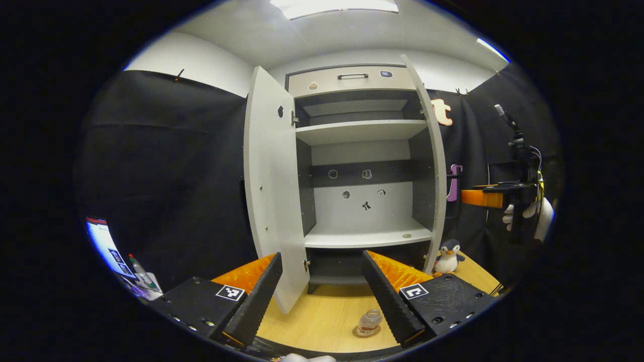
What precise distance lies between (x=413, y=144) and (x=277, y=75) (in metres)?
1.811

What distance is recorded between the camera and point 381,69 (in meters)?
0.428

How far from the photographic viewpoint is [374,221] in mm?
751

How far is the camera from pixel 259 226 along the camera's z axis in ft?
0.959

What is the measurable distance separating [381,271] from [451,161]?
1.189m

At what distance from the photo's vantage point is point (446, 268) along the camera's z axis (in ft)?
1.656

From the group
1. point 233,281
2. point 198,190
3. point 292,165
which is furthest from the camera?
point 198,190

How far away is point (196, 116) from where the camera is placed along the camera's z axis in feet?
2.089

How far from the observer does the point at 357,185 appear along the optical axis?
0.747m

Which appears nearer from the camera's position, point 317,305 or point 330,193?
point 317,305

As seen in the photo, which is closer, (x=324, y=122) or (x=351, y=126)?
(x=351, y=126)

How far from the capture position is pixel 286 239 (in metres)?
0.398

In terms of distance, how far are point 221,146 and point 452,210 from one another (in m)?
1.633

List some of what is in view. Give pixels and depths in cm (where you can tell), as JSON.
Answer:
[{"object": "screen", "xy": [103, 244]}, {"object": "toy penguin", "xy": [447, 255], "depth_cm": 51.4}, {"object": "marker pen", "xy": [137, 266]}, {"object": "cabinet", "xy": [359, 165], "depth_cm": 73.7}, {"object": "coaster", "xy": [358, 333]}, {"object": "wooden table", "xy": [322, 317]}]

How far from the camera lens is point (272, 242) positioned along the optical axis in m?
0.331

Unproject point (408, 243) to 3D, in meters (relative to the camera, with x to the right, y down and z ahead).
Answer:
(0.282, 0.227, 0.465)

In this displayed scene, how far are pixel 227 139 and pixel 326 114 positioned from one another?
2.172 feet

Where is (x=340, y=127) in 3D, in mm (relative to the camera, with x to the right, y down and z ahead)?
(49, -208, 504)
